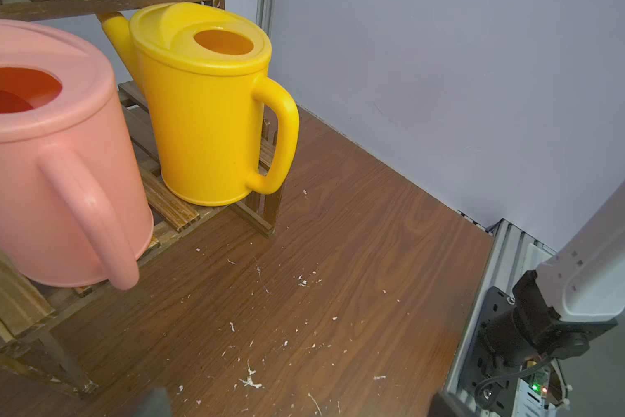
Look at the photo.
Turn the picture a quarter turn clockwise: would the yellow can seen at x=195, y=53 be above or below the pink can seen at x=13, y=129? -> below
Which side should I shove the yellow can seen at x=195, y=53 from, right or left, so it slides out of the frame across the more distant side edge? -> left
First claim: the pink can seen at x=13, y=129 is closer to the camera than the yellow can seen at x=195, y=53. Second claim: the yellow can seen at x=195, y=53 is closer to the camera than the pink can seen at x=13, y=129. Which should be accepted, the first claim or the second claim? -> the first claim
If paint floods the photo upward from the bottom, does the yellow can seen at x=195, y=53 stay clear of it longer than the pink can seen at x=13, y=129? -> yes
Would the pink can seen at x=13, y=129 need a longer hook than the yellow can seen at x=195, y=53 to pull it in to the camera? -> no
